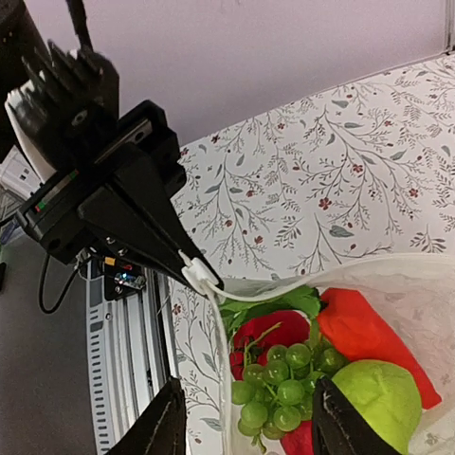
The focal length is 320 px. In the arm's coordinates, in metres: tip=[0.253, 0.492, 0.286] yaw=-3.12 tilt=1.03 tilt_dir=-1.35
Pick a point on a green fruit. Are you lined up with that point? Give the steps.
Green fruit: pixel (379, 389)
Where the gripper would land if it went straight down: (326, 396)
Gap right in the picture ≈ 0.048 m
Gap up in the picture ≈ -0.002 m
Picture right, in the arm's axes = (cos(yaw), sin(yaw)) = (cos(-3.12), sin(-3.12)) = (-1.000, -0.022)
Picture up, in the arm's axes = (-sin(yaw), cos(yaw)) = (0.022, -1.000)
Move = gap right × picture right + gap up × picture up = 0.048 × (-1.000, -0.022) + (-0.002) × (0.022, -1.000) = (-0.048, 0.001) m
New position = tip + move = (0.253, 0.492) + (-0.048, 0.001) = (0.205, 0.493) m
Distance to move = √((-0.048)² + 0.001²) = 0.048 m
Lined up (within 0.02 m)? 0.048 ≥ 0.02, so no
